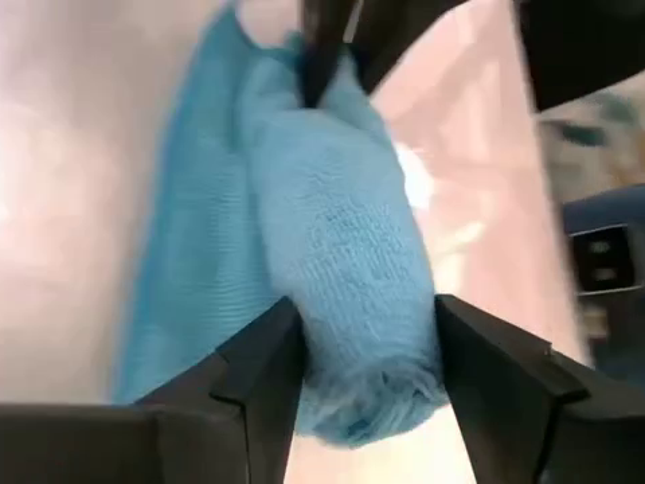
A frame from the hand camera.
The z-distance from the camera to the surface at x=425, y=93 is 25 cm.
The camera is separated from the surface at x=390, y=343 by 10 cm.
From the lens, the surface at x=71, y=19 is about 14 cm away.
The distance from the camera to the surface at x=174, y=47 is 16 cm.
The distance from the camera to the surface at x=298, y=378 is 9 cm.
